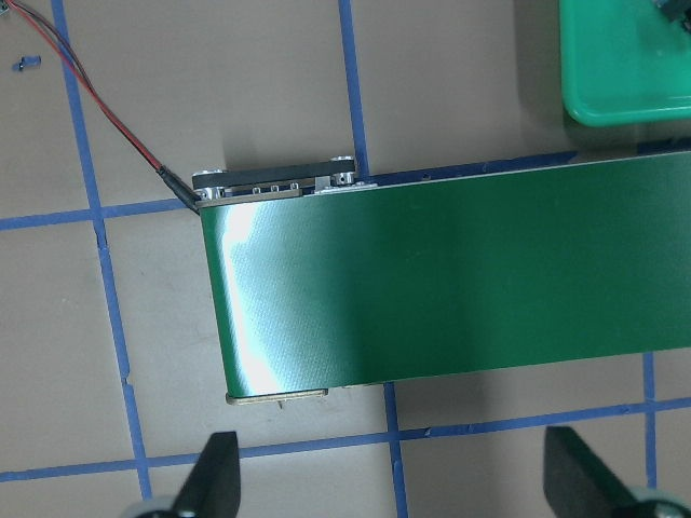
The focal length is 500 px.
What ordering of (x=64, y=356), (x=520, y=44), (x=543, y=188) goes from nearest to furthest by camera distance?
(x=543, y=188) → (x=520, y=44) → (x=64, y=356)

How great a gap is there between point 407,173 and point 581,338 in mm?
193

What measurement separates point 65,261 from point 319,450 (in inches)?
11.34

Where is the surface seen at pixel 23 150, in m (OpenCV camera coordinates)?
(-0.283, -0.096, 0.434)

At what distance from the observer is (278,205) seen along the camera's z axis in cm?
36.8

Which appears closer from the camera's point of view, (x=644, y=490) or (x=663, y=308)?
(x=663, y=308)

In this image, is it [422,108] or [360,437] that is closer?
[422,108]

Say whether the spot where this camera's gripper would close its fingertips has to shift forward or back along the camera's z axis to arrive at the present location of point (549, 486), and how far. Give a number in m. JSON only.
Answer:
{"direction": "back", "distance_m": 0.019}

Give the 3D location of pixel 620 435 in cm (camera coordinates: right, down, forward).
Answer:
(25.5, 16.4, 46.9)

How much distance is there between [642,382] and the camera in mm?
462

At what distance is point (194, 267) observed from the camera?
448 millimetres

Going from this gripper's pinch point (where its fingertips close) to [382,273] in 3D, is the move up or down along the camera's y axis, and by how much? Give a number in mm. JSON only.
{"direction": "up", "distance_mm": 48}

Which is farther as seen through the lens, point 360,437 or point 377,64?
point 360,437

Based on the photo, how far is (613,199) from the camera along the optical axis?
0.371 metres

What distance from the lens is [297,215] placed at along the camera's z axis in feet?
1.213

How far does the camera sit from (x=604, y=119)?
1.327ft

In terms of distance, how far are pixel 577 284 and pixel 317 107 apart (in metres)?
0.254

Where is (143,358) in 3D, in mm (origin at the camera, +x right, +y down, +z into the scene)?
(-188, 90, 459)

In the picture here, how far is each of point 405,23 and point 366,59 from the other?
0.144 feet

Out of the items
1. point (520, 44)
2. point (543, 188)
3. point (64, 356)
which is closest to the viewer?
point (543, 188)

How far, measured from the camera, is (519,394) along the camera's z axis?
464mm

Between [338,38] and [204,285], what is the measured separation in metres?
0.244

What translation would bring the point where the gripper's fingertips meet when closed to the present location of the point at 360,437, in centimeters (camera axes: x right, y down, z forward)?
(-0.2, 10.8, 30.9)

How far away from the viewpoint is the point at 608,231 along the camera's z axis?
14.71 inches

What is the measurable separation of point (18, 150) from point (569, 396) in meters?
0.540

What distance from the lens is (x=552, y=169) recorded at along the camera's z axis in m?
0.366

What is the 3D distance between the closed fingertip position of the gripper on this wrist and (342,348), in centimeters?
22.3
